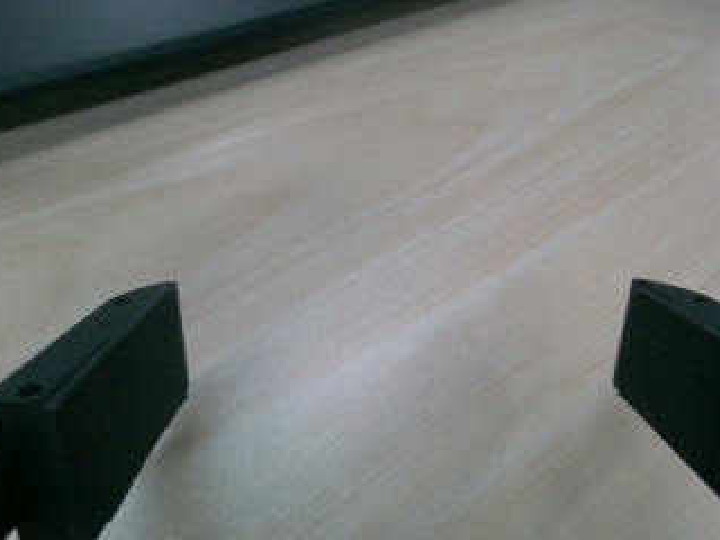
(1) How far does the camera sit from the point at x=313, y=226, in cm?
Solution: 16.4 cm
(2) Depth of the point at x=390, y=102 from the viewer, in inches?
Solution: 8.2 in
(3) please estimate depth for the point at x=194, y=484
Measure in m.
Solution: 0.117 m
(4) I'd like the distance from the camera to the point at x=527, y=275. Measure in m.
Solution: 0.164 m
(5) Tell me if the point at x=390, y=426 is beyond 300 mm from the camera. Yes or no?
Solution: no
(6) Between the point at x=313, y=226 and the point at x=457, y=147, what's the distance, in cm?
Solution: 7.1 cm
